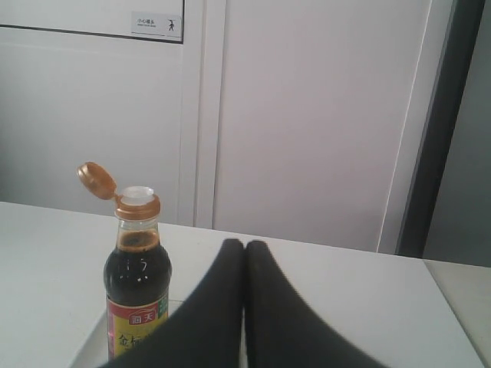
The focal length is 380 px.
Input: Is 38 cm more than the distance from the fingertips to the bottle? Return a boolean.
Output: true
